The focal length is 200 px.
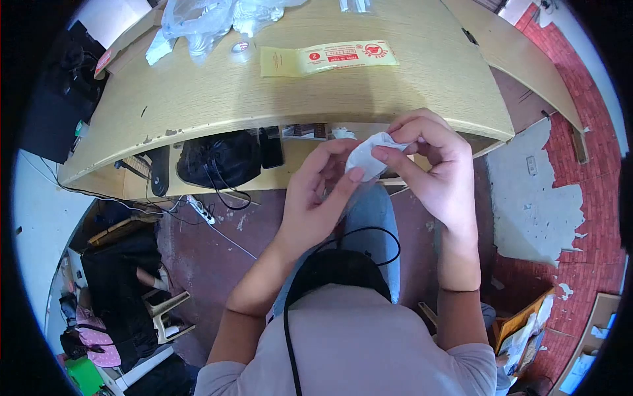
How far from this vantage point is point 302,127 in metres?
0.629

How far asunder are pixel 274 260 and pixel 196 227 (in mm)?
1268

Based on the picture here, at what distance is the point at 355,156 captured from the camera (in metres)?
0.201

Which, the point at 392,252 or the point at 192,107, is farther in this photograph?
the point at 392,252

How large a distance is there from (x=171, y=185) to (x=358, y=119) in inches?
40.16

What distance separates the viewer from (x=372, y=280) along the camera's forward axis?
0.410 meters

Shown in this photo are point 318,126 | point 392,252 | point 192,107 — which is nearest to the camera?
point 192,107

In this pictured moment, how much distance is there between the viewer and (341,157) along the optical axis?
0.715ft

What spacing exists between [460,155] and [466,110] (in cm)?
17.5

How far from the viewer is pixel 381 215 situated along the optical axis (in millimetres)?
574

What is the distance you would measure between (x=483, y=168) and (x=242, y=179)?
5.680 ft

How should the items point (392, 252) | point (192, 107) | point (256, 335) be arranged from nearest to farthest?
1. point (192, 107)
2. point (256, 335)
3. point (392, 252)

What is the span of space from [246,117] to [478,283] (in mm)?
444

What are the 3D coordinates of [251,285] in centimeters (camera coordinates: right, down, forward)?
(-10.8, 11.9, 26.3)

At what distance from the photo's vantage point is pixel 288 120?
237 millimetres

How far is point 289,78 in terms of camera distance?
229 millimetres

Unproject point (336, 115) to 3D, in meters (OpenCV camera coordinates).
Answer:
(0.014, -0.109, 0.235)

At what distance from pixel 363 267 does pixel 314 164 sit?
298 millimetres

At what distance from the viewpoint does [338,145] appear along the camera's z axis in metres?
0.199

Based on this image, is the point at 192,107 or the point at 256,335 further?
the point at 256,335

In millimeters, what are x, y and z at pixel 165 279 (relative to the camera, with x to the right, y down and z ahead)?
(-1225, 584, 1099)

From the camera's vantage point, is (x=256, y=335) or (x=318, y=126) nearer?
(x=256, y=335)

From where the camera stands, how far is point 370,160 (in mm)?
197
